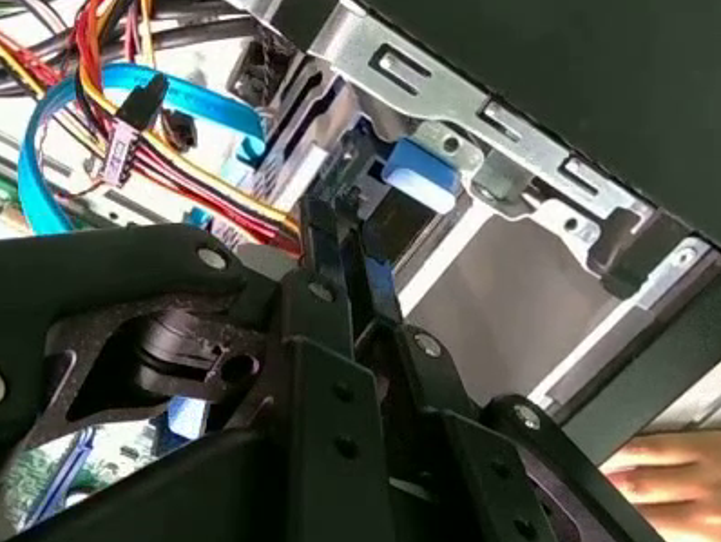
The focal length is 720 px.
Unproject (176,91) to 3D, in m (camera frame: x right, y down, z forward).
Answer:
(-0.048, -0.047, 0.185)

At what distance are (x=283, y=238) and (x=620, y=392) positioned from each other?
89 millimetres

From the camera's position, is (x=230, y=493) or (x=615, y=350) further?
(x=615, y=350)

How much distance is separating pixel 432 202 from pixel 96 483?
0.996 ft

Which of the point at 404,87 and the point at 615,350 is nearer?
the point at 404,87

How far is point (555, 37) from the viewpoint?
13.6 centimetres

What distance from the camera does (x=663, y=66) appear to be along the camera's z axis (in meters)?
0.141

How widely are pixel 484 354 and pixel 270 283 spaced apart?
141 millimetres

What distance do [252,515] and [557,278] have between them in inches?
6.78

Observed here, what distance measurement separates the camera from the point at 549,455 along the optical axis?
0.379 ft

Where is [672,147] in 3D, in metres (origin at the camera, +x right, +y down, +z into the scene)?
(0.061, -0.024, 0.149)

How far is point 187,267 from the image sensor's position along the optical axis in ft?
0.353

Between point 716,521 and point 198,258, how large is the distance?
0.384 meters

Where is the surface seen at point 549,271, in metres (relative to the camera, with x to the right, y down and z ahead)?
(0.060, 0.000, 0.237)

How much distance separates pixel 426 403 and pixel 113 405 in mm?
47

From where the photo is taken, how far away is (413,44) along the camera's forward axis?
5.42 inches

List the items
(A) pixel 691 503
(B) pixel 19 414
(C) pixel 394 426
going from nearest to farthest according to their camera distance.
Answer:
(B) pixel 19 414 < (C) pixel 394 426 < (A) pixel 691 503

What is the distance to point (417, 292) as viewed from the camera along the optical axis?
0.181m

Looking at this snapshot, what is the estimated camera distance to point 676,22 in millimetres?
137

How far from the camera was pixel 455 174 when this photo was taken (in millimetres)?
164

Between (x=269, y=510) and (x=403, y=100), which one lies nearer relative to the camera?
(x=269, y=510)

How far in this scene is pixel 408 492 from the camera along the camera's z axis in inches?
3.75

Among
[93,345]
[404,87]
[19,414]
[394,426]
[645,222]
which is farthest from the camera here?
[645,222]
